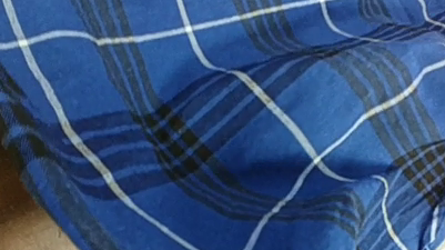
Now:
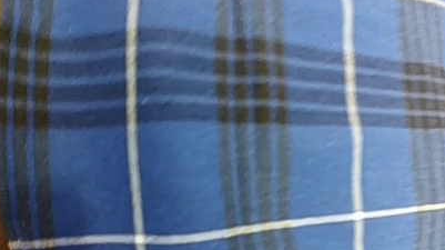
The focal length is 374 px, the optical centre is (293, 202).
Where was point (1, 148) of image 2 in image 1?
out of view
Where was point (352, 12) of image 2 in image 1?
out of view
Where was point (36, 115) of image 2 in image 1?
out of view
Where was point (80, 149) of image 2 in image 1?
out of view
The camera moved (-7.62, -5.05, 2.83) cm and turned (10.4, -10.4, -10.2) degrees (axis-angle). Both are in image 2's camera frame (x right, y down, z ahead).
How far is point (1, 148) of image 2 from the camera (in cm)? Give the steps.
In image 1: out of view, so can't triangulate
Estimated depth ≈ 10.7 cm
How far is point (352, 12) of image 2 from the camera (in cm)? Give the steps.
In image 1: out of view, so can't triangulate
Estimated depth ≈ 17.5 cm
